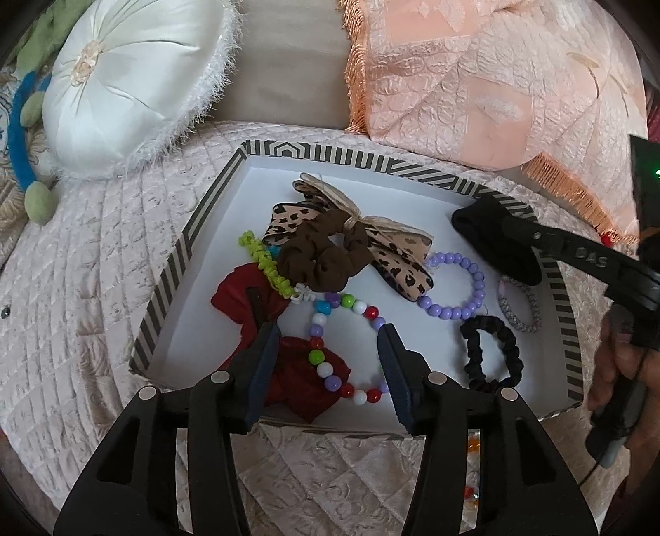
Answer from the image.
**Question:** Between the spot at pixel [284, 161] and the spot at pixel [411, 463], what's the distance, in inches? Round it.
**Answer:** 11 inches.

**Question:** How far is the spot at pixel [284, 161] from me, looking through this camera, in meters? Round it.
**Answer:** 0.24 meters.

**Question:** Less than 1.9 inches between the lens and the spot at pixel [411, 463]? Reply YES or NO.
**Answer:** NO.

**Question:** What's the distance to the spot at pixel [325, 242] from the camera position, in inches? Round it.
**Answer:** 6 inches.

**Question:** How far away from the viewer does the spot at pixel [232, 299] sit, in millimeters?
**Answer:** 160 millimeters.

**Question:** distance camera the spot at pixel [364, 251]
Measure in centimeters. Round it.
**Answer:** 17 centimeters.

